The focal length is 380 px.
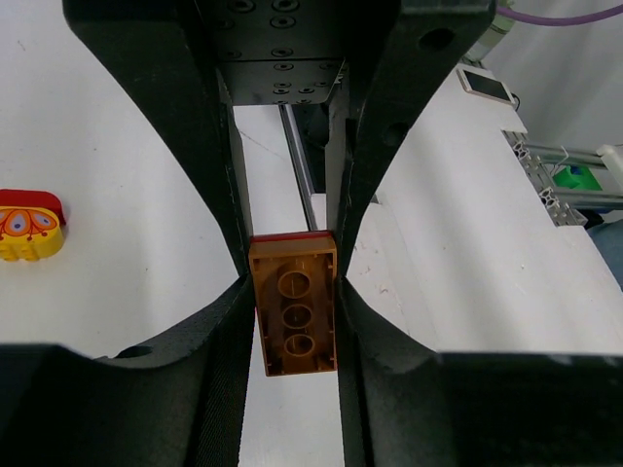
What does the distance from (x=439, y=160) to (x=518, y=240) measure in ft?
0.645

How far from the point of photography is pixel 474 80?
888 millimetres

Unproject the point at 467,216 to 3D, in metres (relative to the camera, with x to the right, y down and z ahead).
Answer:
(0.267, -0.033, 0.643)

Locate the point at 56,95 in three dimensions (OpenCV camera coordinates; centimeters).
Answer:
(-30.7, -17.0, 45.6)

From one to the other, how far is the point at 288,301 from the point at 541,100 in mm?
1354

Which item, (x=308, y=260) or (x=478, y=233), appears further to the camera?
(x=478, y=233)

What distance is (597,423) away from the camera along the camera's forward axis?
1.19 inches

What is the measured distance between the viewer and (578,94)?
3.837 ft

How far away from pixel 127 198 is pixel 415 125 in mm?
521

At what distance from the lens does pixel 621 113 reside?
1.141 metres

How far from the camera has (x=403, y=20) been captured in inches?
2.88

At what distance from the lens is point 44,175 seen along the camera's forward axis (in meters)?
0.403

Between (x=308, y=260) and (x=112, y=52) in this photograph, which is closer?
(x=112, y=52)

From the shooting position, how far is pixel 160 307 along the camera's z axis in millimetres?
381

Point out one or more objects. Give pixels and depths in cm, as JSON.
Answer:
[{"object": "orange-brown brick", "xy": [294, 308], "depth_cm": 15.0}, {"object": "lego", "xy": [30, 226], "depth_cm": 34.3}]

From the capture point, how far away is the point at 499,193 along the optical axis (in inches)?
27.97

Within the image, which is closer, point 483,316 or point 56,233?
point 56,233

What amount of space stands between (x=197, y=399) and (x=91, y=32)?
0.230 ft
